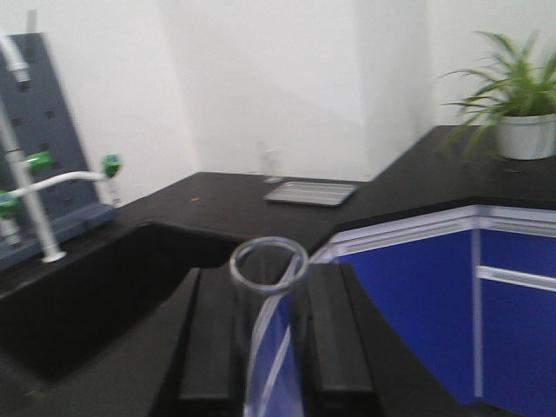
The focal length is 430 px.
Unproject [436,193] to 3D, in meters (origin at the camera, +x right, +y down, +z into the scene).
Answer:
(0.432, 0.007, 1.112)

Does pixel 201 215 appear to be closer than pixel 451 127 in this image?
Yes

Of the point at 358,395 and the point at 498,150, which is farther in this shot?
the point at 498,150

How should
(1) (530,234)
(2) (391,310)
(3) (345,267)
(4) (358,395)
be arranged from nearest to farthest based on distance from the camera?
(4) (358,395)
(3) (345,267)
(1) (530,234)
(2) (391,310)

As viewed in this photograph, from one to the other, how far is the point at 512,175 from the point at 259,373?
48.76 inches

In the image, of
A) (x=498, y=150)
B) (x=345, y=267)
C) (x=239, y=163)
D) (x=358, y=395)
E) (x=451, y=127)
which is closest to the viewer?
(x=358, y=395)

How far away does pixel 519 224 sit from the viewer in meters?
1.058

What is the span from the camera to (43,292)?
1.008 m

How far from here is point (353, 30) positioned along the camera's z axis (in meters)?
1.126

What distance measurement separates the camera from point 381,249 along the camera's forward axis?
1095 millimetres

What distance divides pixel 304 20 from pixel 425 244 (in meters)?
0.685

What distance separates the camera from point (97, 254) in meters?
1.115

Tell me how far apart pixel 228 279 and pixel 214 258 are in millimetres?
1023

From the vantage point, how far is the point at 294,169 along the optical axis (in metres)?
1.398

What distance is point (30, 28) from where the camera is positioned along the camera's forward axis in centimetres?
113.6

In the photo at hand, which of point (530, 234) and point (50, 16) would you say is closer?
point (530, 234)

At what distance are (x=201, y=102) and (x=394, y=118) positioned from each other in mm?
665

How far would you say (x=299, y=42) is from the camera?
122.2 centimetres

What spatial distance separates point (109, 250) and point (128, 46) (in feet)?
2.184

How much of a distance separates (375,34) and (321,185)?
459mm

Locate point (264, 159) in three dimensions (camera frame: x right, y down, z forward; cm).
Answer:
(-1.3, -10.0, 137.8)

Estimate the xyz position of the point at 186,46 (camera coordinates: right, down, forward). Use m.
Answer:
(-0.279, -0.489, 1.464)

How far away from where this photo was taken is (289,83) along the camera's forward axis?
128.9 cm
